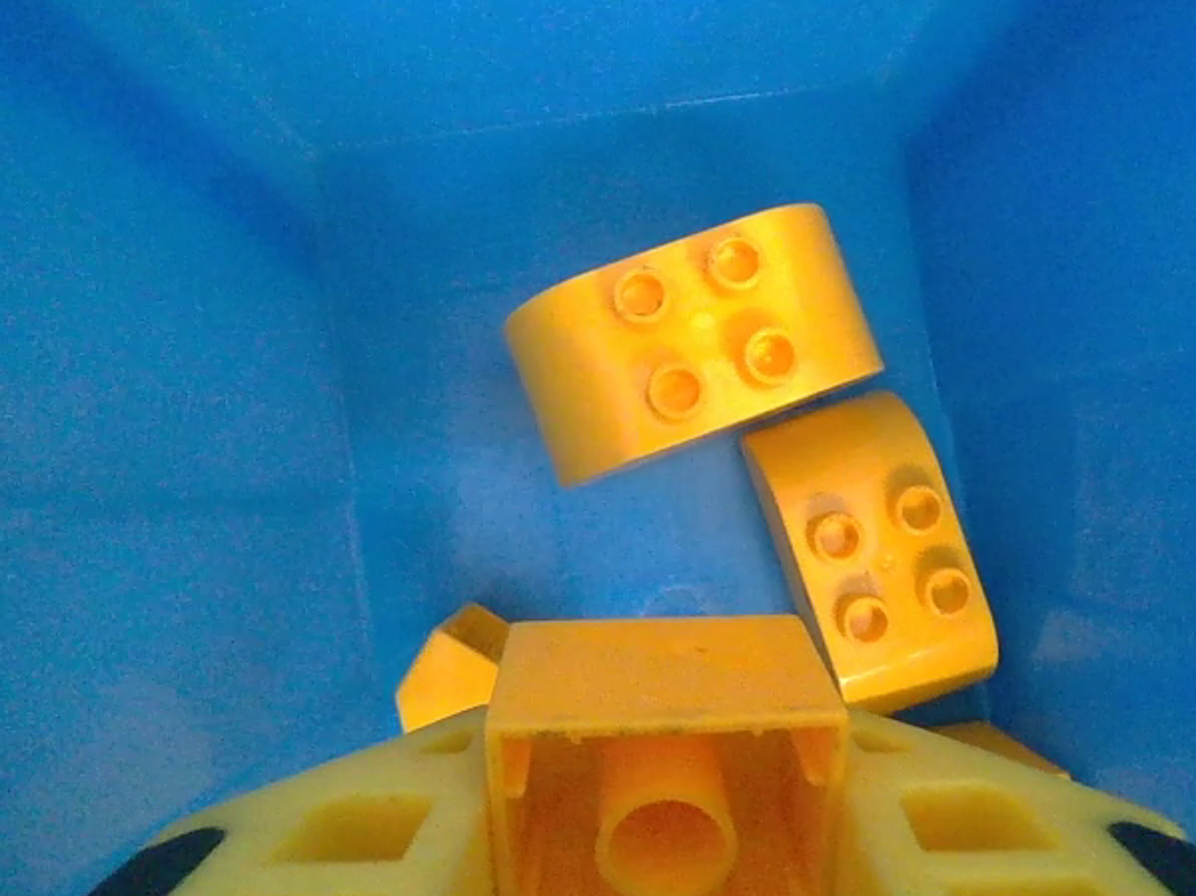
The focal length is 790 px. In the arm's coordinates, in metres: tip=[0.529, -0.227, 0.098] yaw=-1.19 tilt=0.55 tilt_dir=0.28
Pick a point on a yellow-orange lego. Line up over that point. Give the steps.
Yellow-orange lego: pixel (667, 753)
Going straight down, the gripper lands at: (659, 750)
Error right in the image ≈ 0.000 m
Error up in the image ≈ 0.004 m
Image right, in the arm's axes = (cos(yaw), sin(yaw)) = (cos(-1.19), sin(-1.19)) = (0.372, -0.928)
Image up, in the arm's axes = (-sin(yaw), cos(yaw)) = (0.928, 0.372)
Move = error right × image right + error up × image up = 0.000 × (0.372, -0.928) + 0.004 × (0.928, 0.372) = (0.004, 0.001) m
Target = tip + move = (0.529, -0.227) + (0.004, 0.001) = (0.533, -0.226) m
Length of the move = √(0.004² + 0.001²) = 0.004 m
Lined up before moving (within 0.02 m)? 0.004 < 0.02, so yes
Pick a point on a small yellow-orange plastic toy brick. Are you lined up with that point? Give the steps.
Small yellow-orange plastic toy brick: pixel (703, 334)
Going straight down, the gripper lands at: (659, 750)
Error right in the image ≈ 0.009 m
Error up in the image ≈ 0.058 m
Image right, in the arm's axes = (cos(yaw), sin(yaw)) = (cos(-1.19), sin(-1.19)) = (0.372, -0.928)
Image up, in the arm's axes = (-sin(yaw), cos(yaw)) = (0.928, 0.372)
Move = error right × image right + error up × image up = 0.009 × (0.372, -0.928) + 0.058 × (0.928, 0.372) = (0.057, 0.013) m
Target = tip + move = (0.529, -0.227) + (0.057, 0.013) = (0.586, -0.214) m
Length of the move = √(0.057² + 0.013²) = 0.058 m
Lined up (within 0.02 m)? 0.058 ≥ 0.02, so no
